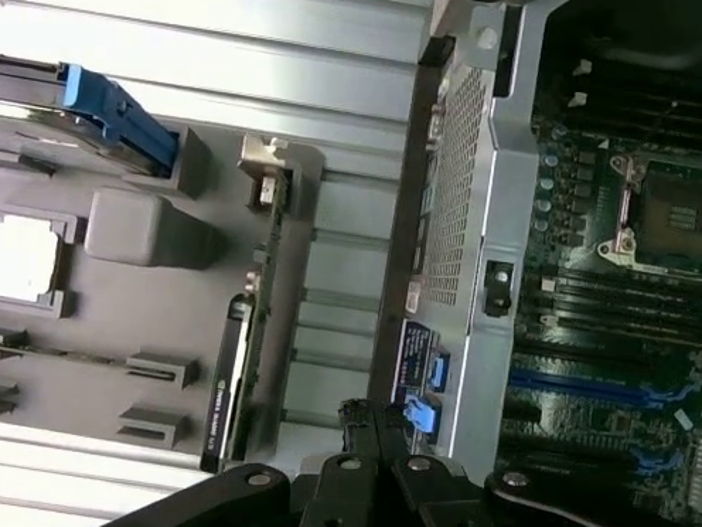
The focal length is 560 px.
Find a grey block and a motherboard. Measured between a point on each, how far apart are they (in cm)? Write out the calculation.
Grey block: at (137, 228), depth ≈ 21.9 cm
Motherboard: at (653, 378), depth ≈ 34.8 cm
Gap in the image plane ≈ 29.0 cm
Depth gap = 34.8 - 21.9 = 12.9 cm
Total distance = sqrt(gap in the image plane^2 + depth gap^2) = sqrt(29.0^2 + 12.9^2) = 31.7 cm
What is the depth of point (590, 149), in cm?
35.2
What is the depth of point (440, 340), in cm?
24.3
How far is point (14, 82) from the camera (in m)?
0.210
